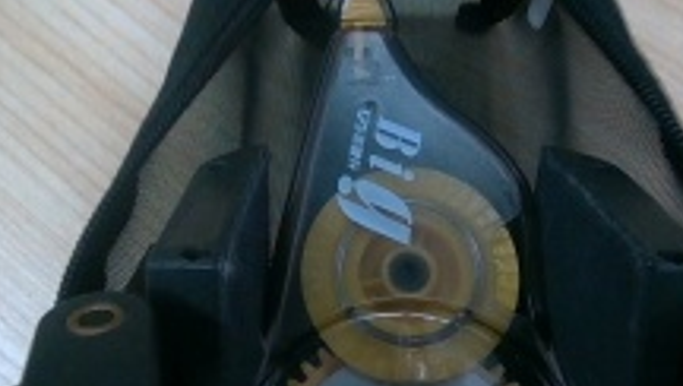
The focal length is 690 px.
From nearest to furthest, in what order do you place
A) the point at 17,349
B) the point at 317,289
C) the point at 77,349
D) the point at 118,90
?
1. the point at 77,349
2. the point at 317,289
3. the point at 17,349
4. the point at 118,90

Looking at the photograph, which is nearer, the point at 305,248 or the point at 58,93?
the point at 305,248

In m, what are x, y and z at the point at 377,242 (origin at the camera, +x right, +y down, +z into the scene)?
(0.005, 0.007, 0.093)

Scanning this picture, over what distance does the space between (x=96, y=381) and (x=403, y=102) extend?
5.6cm

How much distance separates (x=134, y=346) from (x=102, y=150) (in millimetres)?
134

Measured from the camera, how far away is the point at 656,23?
190 millimetres

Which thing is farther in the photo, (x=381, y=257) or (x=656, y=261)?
(x=381, y=257)

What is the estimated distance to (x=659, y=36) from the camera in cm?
18.9

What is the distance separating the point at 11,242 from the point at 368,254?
0.126m

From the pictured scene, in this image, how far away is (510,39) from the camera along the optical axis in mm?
185

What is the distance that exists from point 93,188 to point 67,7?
0.189 ft

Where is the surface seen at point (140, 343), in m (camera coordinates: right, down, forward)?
(-0.019, 0.014, 0.064)

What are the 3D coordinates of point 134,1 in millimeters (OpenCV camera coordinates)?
(-61, -56, 200)

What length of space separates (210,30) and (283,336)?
44 mm

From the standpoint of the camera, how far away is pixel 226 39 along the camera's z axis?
0.318ft

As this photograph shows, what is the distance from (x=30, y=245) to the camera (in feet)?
0.588

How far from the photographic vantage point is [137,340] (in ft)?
0.211

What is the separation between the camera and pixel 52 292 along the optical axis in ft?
0.575

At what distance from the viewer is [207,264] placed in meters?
0.072

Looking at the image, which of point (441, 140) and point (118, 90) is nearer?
point (441, 140)

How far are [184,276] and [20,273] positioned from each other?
125 millimetres

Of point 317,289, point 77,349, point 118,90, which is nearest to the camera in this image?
point 77,349

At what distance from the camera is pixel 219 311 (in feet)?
0.239
